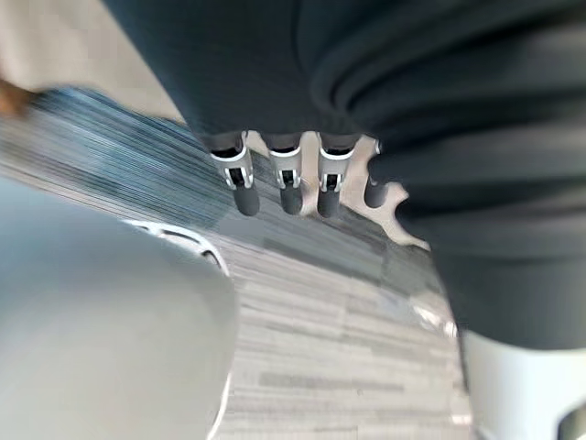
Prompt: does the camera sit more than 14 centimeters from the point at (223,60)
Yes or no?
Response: no

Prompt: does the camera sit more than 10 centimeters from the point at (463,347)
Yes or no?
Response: no

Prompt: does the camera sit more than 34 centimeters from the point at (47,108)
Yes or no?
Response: yes

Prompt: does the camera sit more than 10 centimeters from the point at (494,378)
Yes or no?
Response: no

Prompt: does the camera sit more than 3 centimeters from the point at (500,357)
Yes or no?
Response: yes

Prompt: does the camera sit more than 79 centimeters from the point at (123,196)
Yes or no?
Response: no

